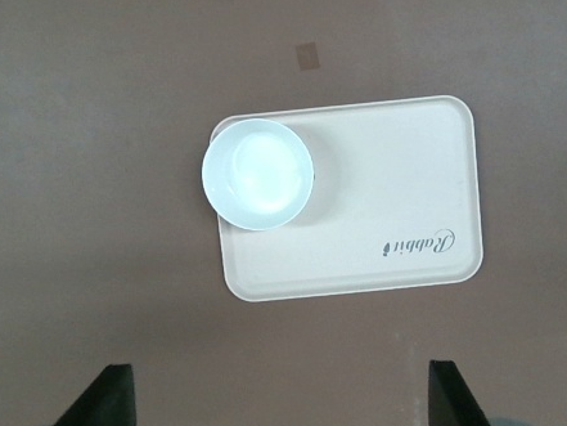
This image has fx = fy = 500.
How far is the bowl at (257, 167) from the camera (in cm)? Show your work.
Physical size ≈ 12.1 cm
Edge pixels: (202, 174), (313, 174)
Size in pixels = 313 - 202 = 111 px
Depth = focal length × physical size / size in pixels = 500 × 12.1 / 111 = 54.5 cm
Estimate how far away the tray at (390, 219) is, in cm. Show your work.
Physical size ≈ 21.9 cm
Edge pixels: (339, 107), (357, 291)
Size in pixels = √((357 - 339)² + (291 - 107)²) = 185 px
Depth = focal length × physical size / size in pixels = 500 × 21.9 / 185 = 59.2 cm
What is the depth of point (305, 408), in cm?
60.7
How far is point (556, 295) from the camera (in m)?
0.595
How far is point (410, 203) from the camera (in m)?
0.588
